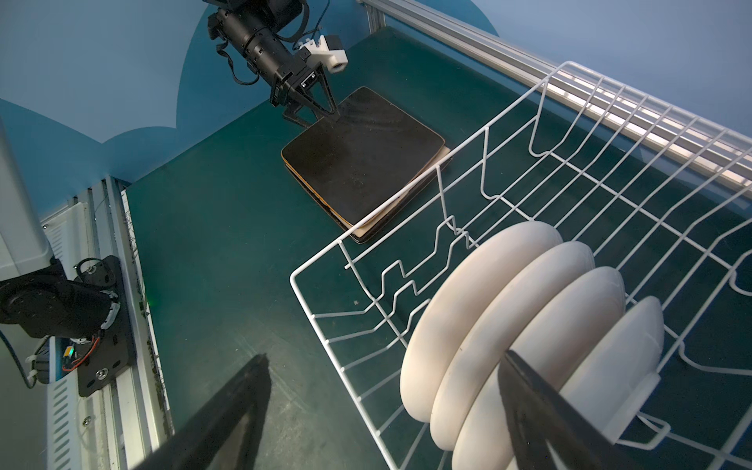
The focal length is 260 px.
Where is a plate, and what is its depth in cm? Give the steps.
Position in the image: (510, 250)
Opposite edges: (401, 397), (532, 221)
Apparent span = √((532 - 401)² + (397 - 221)²) = 219 px
Real span ≈ 15.7 cm
Distance from the camera = focal length × real span / apparent span = 260 × 15.7 / 219 = 18.6 cm
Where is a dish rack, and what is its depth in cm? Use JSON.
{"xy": [591, 172], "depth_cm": 38.7}
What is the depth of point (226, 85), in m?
0.603
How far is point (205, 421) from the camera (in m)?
0.069
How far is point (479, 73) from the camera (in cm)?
52.8
